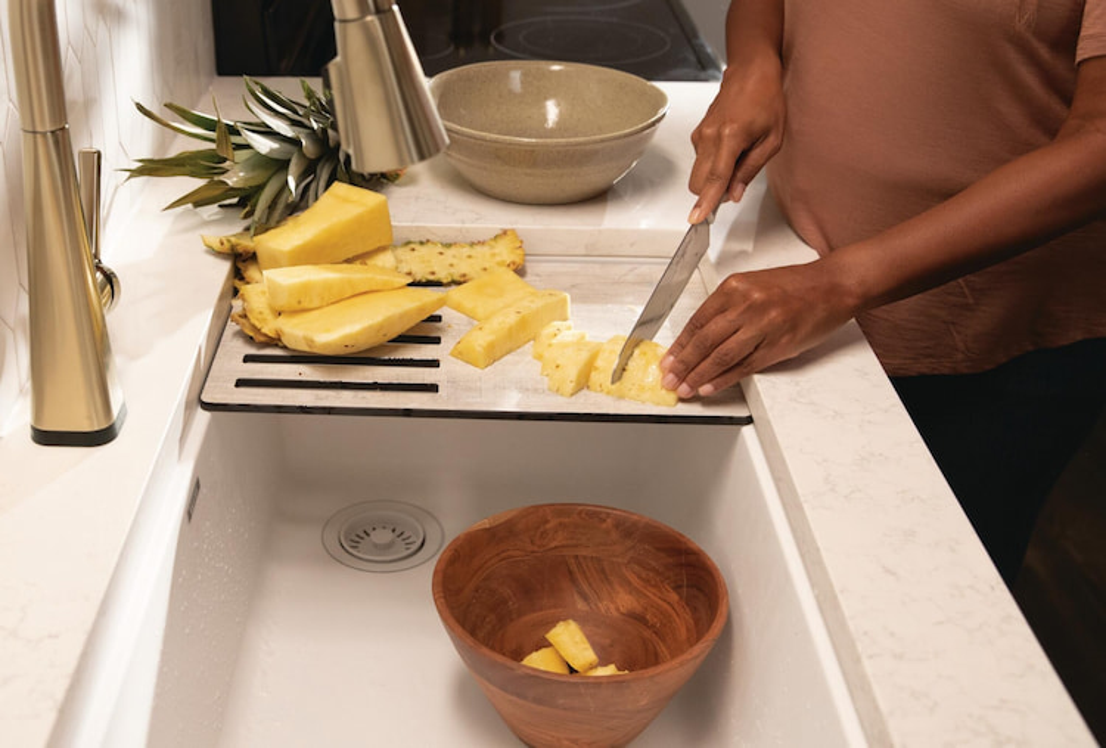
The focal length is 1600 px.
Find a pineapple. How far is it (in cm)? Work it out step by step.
Location: (258, 157)
Endpoints: (137, 160), (400, 174)
Size in pixels = sqrt((400 - 137)**2 + (174 - 160)**2) = 263 px
Actual size ~ 24.0 cm
Depth = focal length * actual size / size in pixels = 1600 * 24.0 / 263 = 146.0 cm
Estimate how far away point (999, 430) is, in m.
1.486
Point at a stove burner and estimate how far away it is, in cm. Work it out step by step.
Location: (580, 40)
Endpoints: (491, 36), (671, 43)
Size in pixels = sqrt((671 - 491)**2 + (43 - 36)**2) = 180 px
Actual size ~ 20.8 cm
Depth = focal length * actual size / size in pixels = 1600 * 20.8 / 180 = 184.9 cm
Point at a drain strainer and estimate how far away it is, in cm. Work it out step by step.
Location: (382, 536)
Endpoints: (323, 537), (441, 536)
Size in pixels = sqrt((441 - 323)**2 + (537 - 536)**2) = 118 px
Actual size ~ 10.6 cm
Depth = focal length * actual size / size in pixels = 1600 * 10.6 / 118 = 143.7 cm
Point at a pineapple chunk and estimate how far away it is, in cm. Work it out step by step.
Location: (357, 320)
Endpoints: (280, 338), (444, 300)
Size in pixels = sqrt((444 - 280)**2 + (338 - 300)**2) = 168 px
Actual size ~ 13.9 cm
Depth = focal length * actual size / size in pixels = 1600 * 13.9 / 168 = 132.4 cm
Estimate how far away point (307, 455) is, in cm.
148.9
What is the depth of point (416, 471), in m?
1.491
